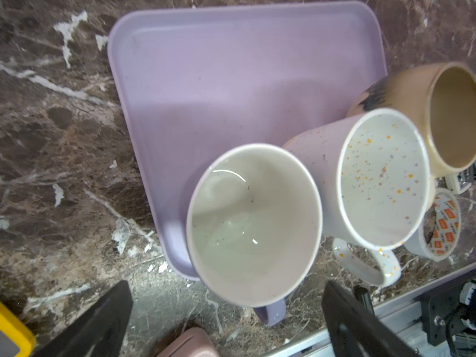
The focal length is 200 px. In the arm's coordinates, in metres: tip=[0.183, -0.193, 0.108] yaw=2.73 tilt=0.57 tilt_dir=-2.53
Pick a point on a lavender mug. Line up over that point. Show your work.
Lavender mug: at (252, 225)
Going straight down, the gripper lands at: (216, 282)
Gap right in the picture ≈ 0.055 m
Gap up in the picture ≈ 0.012 m
Picture right, in the arm's axes = (cos(yaw), sin(yaw)) = (cos(2.73), sin(2.73)) = (-0.916, 0.400)
Picture up, in the arm's axes = (-sin(yaw), cos(yaw)) = (-0.400, -0.916)
Move = gap right * picture right + gap up * picture up = 0.055 * (-0.916, 0.400) + 0.012 * (-0.400, -0.916) = (-0.055, 0.011) m
New position = tip + move = (0.183, -0.193) + (-0.055, 0.011) = (0.128, -0.182) m
Length of the move = sqrt((-0.055)^2 + 0.011^2) = 0.056 m
Lined up before moving (within 0.02 m)? 0.056 >= 0.02, so no
